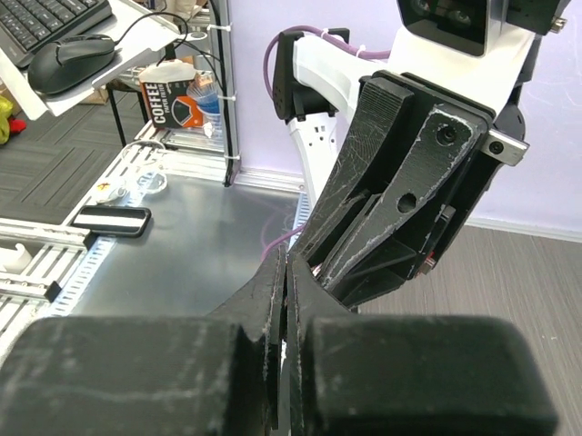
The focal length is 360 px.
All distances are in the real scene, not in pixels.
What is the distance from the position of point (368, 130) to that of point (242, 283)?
20.28 inches

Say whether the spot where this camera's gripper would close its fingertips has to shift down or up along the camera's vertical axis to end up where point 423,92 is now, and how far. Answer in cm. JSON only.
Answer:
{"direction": "up", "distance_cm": 7.5}

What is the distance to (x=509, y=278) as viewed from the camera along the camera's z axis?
68.0 cm

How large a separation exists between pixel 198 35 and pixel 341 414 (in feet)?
2.321

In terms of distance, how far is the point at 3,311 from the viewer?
22.88 inches

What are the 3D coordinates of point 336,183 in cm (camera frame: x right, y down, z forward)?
(2.1, -1.7, 17.4)

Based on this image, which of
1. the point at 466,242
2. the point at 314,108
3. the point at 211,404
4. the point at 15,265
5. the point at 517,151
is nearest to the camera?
the point at 211,404

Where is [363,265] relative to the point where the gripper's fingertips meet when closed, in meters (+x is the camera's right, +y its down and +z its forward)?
(0.038, 0.006, 0.026)

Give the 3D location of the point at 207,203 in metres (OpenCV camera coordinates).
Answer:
(-0.184, -0.032, 0.776)

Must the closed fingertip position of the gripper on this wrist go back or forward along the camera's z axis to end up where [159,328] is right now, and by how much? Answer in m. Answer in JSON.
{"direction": "back", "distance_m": 0.116}

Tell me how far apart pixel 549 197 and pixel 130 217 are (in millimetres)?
901

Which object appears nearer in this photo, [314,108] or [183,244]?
[314,108]

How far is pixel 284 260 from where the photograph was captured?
0.430 feet

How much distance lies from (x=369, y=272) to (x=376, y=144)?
0.205 ft

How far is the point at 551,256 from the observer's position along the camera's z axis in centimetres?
72.3

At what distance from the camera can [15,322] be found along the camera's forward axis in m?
0.567

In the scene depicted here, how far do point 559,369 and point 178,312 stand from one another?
623 millimetres

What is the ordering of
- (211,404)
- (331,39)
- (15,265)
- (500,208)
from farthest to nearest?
(500,208) → (15,265) → (331,39) → (211,404)

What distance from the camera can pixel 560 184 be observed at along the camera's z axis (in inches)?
29.72

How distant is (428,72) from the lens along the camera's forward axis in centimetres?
16.6

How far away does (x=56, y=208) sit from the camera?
178.4 cm

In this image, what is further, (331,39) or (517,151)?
(331,39)

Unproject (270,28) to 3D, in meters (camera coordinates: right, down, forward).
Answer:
(-0.038, -0.329, 0.616)

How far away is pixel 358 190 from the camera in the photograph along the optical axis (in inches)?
6.74

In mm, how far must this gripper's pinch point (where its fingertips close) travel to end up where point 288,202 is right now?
642

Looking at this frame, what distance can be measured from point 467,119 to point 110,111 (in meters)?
2.725

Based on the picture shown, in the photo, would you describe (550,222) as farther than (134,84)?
No
